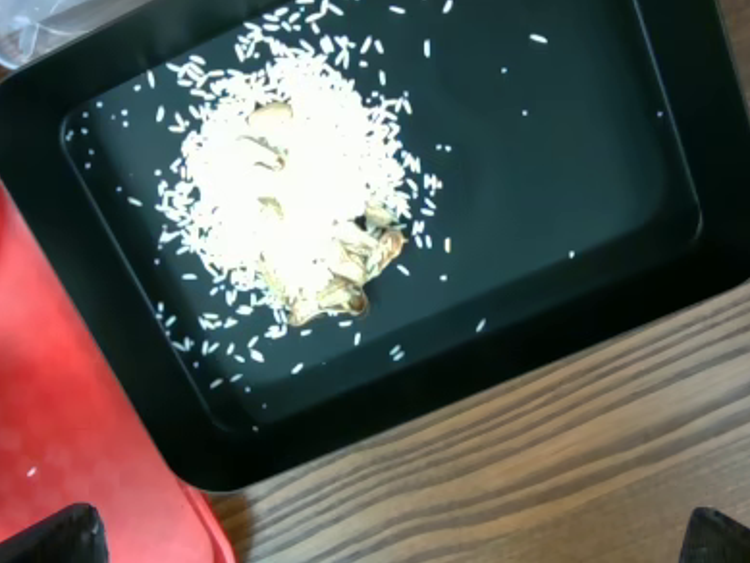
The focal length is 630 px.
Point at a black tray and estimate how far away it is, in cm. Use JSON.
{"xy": [604, 213], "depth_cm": 27.8}
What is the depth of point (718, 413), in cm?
30.3
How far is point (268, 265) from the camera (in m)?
0.275
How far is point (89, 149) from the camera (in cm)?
27.0
